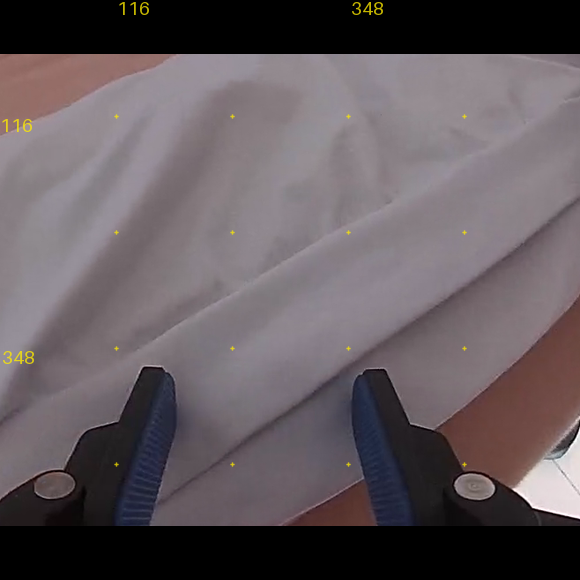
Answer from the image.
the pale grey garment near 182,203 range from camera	5.9 in.
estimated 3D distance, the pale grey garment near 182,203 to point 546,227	4.6 in.
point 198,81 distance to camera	6.5 in.
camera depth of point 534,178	6.4 in.
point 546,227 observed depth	6.4 in.
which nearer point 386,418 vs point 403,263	Point 386,418.
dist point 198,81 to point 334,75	1.8 in.
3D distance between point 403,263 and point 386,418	2.2 in.
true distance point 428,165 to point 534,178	1.5 in.
